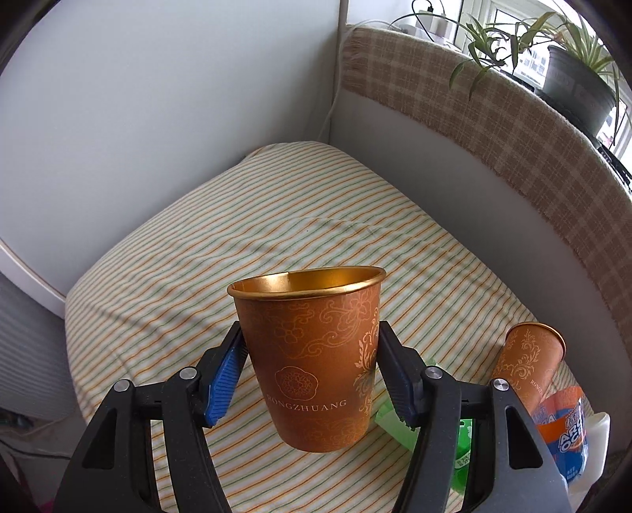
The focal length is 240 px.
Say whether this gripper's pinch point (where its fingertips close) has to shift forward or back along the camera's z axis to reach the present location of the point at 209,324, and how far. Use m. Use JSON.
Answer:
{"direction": "forward", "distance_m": 0.058}

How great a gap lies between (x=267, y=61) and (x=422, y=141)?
10.33 inches

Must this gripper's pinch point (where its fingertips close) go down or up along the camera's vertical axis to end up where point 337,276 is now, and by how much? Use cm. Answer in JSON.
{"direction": "up", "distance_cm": 2.9}

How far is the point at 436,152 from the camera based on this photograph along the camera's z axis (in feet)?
0.986

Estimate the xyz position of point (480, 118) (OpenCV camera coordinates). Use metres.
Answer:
(0.217, -0.186, 0.215)

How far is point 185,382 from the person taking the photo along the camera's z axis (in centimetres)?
6.8

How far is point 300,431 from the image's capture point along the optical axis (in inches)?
3.43

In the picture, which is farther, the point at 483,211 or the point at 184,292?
the point at 483,211

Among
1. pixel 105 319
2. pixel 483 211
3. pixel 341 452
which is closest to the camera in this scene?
pixel 341 452

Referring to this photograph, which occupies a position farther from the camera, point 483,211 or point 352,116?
point 352,116

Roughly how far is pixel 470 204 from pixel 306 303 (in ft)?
1.121

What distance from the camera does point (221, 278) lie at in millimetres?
211

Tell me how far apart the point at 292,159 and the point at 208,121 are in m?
0.138

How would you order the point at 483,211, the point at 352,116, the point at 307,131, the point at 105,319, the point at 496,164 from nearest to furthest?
the point at 105,319 → the point at 496,164 → the point at 483,211 → the point at 352,116 → the point at 307,131

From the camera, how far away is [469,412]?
60mm

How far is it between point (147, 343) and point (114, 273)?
103 millimetres

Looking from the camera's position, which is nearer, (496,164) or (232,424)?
(232,424)

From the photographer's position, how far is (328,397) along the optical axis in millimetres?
83

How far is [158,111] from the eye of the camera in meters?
0.220

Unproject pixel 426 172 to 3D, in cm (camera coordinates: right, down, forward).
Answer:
(18.0, -14.2, 33.5)

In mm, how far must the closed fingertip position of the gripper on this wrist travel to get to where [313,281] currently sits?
27

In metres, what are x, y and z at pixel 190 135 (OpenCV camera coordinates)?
(-0.171, -0.181, 0.280)

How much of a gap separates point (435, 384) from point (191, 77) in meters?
0.370

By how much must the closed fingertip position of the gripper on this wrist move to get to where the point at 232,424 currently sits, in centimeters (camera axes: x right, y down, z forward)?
(-6.0, 8.5, 1.7)

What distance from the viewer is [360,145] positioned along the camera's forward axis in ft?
1.341

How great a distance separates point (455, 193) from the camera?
313 mm

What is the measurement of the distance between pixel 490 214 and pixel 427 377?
0.322 metres
